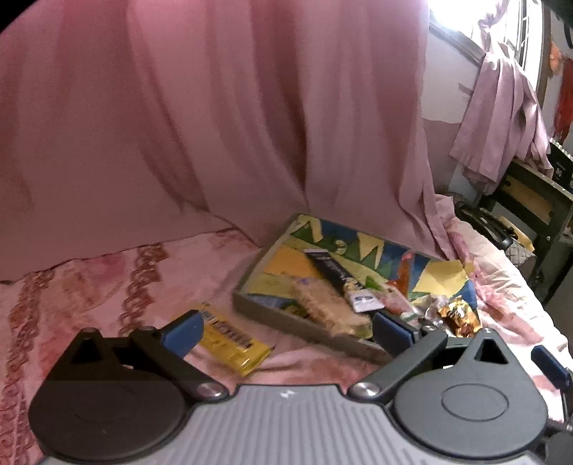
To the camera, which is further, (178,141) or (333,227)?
(333,227)

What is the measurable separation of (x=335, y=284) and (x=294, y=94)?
0.339m

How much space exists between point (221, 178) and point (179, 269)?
18.7 centimetres

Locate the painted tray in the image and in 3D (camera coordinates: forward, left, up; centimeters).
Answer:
[287,318], at (29.8, 0.2, -8.0)

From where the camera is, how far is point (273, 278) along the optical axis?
0.390 meters

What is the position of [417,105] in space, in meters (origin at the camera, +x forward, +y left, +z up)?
(0.411, -0.245, 0.274)

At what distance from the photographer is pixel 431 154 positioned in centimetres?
66.3

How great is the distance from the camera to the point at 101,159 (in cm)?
36.7

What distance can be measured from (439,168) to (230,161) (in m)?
0.631

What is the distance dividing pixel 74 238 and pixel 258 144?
36.3 centimetres

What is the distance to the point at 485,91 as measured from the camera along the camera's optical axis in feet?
1.752

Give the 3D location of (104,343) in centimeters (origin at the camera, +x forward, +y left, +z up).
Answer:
(7.2, 6.4, -3.3)

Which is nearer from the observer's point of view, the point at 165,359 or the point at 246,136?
the point at 165,359

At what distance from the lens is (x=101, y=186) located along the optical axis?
37.7 cm

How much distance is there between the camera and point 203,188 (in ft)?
1.486

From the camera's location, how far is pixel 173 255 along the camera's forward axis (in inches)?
14.66

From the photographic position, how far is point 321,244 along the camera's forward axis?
19.00 inches

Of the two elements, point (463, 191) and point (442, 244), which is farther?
point (463, 191)
